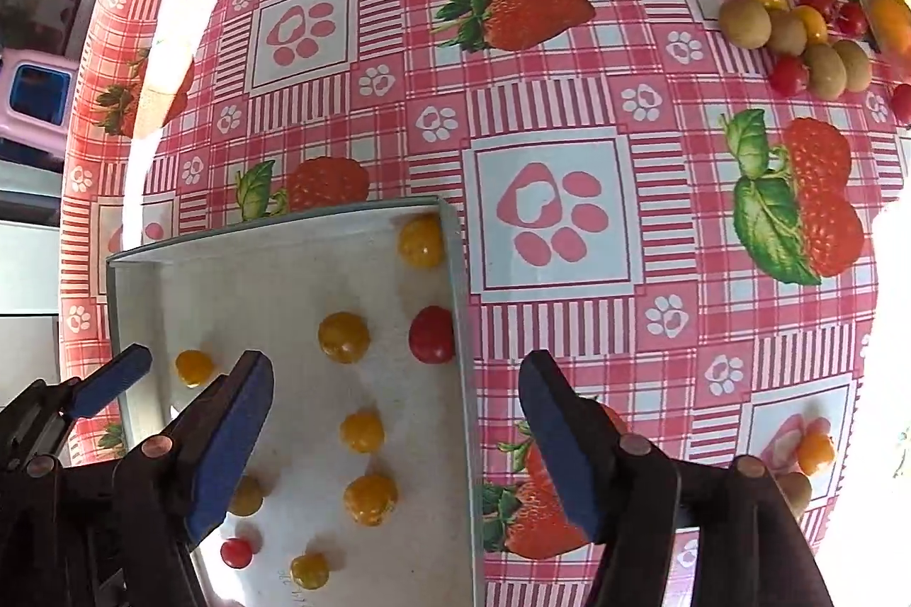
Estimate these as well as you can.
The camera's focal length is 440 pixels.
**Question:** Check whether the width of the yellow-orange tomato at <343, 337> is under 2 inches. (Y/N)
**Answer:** Y

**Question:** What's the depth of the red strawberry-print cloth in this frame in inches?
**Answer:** 6.8

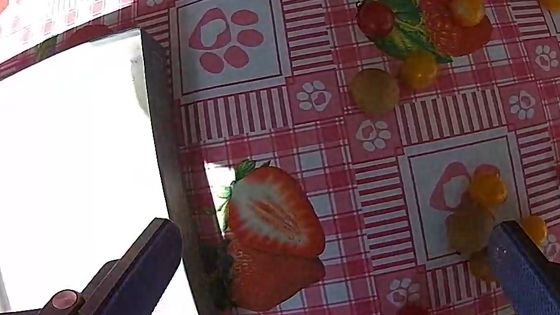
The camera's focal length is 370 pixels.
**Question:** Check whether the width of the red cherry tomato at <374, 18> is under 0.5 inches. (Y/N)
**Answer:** N

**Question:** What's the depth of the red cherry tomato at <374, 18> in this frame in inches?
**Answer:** 8.1

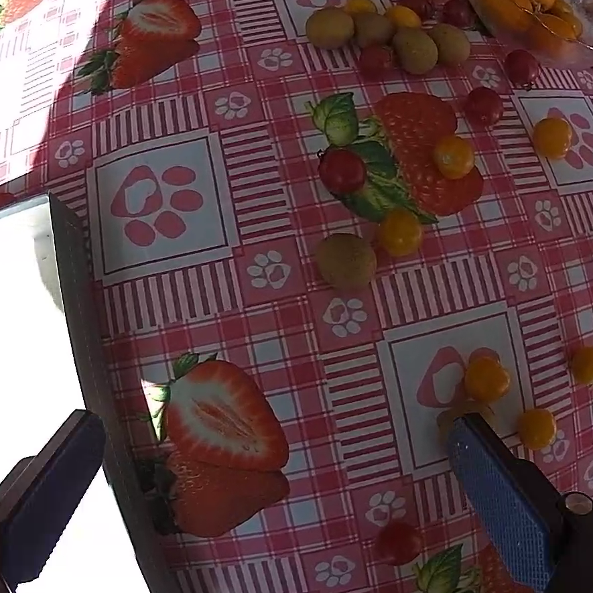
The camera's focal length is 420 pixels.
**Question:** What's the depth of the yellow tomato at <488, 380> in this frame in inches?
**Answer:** 6.4

